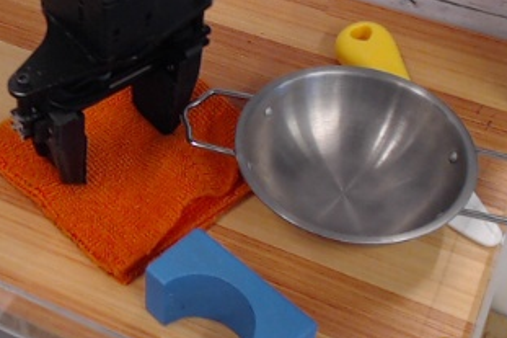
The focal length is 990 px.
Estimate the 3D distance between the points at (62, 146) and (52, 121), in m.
0.01
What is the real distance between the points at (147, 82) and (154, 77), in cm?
0.7
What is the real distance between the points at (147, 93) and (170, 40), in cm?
3.8
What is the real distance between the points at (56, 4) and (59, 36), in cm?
1.3
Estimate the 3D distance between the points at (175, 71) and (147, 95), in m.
0.03
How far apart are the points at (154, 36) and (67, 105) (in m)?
0.04
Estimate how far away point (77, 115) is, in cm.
39.9
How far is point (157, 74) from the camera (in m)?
0.44
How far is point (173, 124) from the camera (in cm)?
45.5
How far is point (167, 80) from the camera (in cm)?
43.9
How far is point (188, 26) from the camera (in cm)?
43.0
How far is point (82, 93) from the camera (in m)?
0.41
